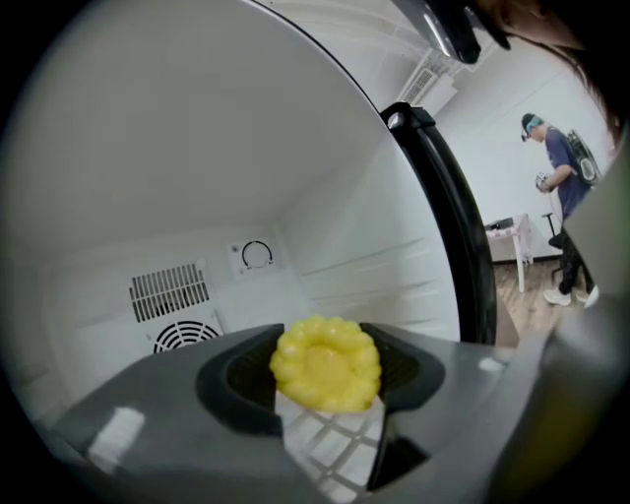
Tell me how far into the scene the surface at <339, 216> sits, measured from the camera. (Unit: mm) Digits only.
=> 172
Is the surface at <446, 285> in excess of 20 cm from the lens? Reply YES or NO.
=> NO
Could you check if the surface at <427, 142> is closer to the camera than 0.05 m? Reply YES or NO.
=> NO
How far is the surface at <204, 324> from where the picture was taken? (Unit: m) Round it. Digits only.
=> 0.14
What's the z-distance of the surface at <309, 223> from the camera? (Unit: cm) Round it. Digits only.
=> 21
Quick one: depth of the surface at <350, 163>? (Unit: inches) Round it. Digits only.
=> 6
